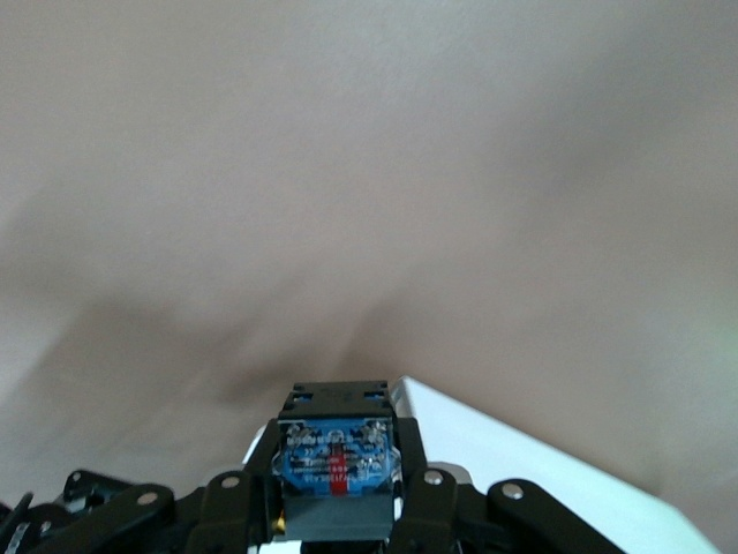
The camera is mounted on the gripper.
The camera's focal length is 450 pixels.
which nearer the spot at pixel (253, 470) or the spot at pixel (187, 133) = spot at pixel (253, 470)
which nearer the spot at pixel (458, 22) or the spot at pixel (572, 464) = spot at pixel (458, 22)
the spot at pixel (572, 464) ↔ the spot at pixel (458, 22) distance (centimeters) = 44.6
